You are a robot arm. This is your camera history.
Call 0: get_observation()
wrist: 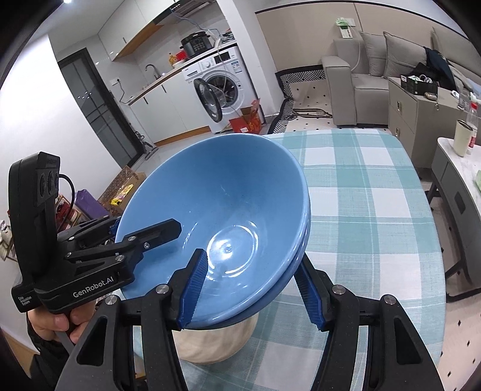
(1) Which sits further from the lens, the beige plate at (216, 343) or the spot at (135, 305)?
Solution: Of the spot at (135, 305) and the beige plate at (216, 343), the camera is farther from the beige plate at (216, 343).
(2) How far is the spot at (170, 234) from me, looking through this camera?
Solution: The estimated depth of the spot at (170, 234) from the camera is 0.155 m.
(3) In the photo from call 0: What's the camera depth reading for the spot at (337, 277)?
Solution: The z-distance from the camera to the spot at (337, 277) is 0.240 m.
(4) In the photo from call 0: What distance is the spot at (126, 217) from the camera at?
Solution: The spot at (126, 217) is at a depth of 0.152 m.
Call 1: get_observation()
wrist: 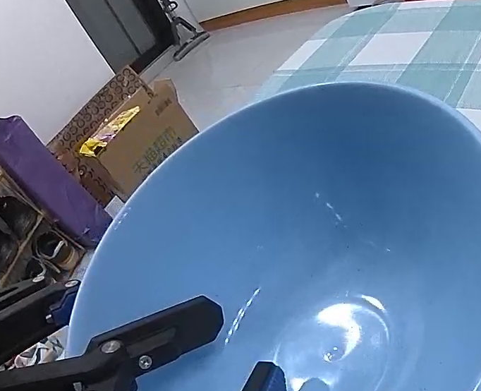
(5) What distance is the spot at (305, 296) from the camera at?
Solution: The depth of the spot at (305, 296) is 0.191 m.
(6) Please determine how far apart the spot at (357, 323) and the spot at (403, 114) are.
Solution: Measured point to point, the spot at (357, 323) and the spot at (403, 114) are 0.087 m apart.
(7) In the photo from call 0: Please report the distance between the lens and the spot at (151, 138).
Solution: In camera coordinates, the spot at (151, 138) has a depth of 2.404 m.
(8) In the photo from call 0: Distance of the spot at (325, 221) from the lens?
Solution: Seen from the camera, the spot at (325, 221) lies at a depth of 0.310 m.
